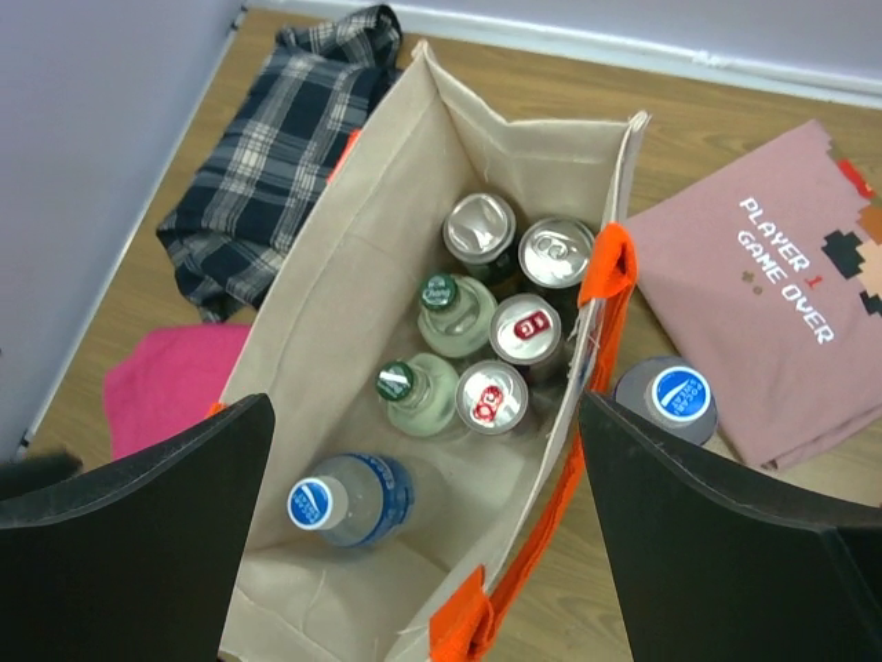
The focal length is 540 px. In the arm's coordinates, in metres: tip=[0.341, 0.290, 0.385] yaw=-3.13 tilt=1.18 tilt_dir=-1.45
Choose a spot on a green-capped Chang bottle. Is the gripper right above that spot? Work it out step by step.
Green-capped Chang bottle: pixel (418, 386)
Where the gripper would land: (537, 469)
Error right in the picture ≈ -0.064 m
Error up in the picture ≈ 0.049 m
Picture right, in the arm's axes = (cos(yaw), sin(yaw)) = (cos(-3.13), sin(-3.13)) = (-1.000, -0.012)
Picture up, in the arm's axes = (-sin(yaw), cos(yaw)) = (0.012, -1.000)
Move = error right · picture right + error up · picture up = -0.064 · (-1.000, -0.012) + 0.049 · (0.012, -1.000) = (0.065, -0.048) m
New position = tip + move = (0.341, 0.290) + (0.065, -0.048) = (0.406, 0.242) m
Length of the move = √(0.065² + (-0.048)²) = 0.081 m
Lined up (within 0.02 m)? 0.081 ≥ 0.02, so no
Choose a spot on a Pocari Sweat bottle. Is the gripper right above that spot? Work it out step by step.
Pocari Sweat bottle: pixel (360, 499)
Where the gripper would land: (537, 469)
Error right in the picture ≈ -0.097 m
Error up in the picture ≈ -0.025 m
Picture right, in the arm's axes = (cos(yaw), sin(yaw)) = (cos(-3.13), sin(-3.13)) = (-1.000, -0.012)
Picture up, in the arm's axes = (-sin(yaw), cos(yaw)) = (0.012, -1.000)
Move = error right · picture right + error up · picture up = -0.097 · (-1.000, -0.012) + (-0.025) · (0.012, -1.000) = (0.097, 0.026) m
New position = tip + move = (0.341, 0.290) + (0.097, 0.026) = (0.438, 0.316) m
Length of the move = √(0.097² + 0.026²) = 0.100 m
Lined up (within 0.02 m)? 0.100 ≥ 0.02, so no
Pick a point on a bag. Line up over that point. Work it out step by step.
Bag: pixel (338, 313)
Where the gripper would land: (537, 469)
Error right in the picture ≈ -0.104 m
Error up in the picture ≈ 0.089 m
Picture right, in the arm's axes = (cos(yaw), sin(yaw)) = (cos(-3.13), sin(-3.13)) = (-1.000, -0.012)
Picture up, in the arm's axes = (-sin(yaw), cos(yaw)) = (0.012, -1.000)
Move = error right · picture right + error up · picture up = -0.104 · (-1.000, -0.012) + 0.089 · (0.012, -1.000) = (0.105, -0.088) m
New position = tip + move = (0.341, 0.290) + (0.105, -0.088) = (0.446, 0.202) m
Length of the move = √(0.105² + (-0.088)²) = 0.137 m
Lined up to begin with (within 0.02 m)? 0.137 ≥ 0.02, so no
